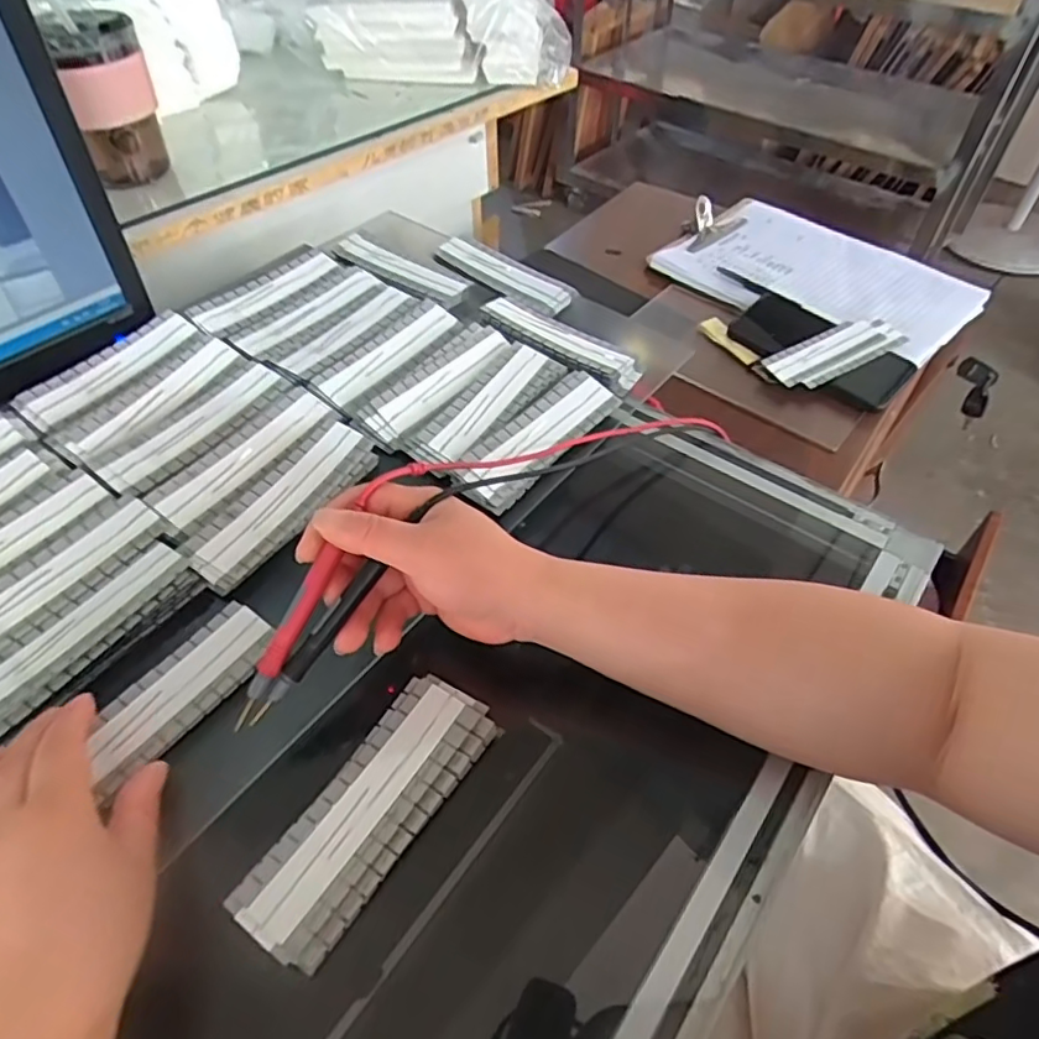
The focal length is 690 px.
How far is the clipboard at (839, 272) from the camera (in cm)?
76.2
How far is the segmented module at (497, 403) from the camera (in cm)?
47.9
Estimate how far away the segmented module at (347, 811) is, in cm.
32.1
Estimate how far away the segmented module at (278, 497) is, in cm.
42.1
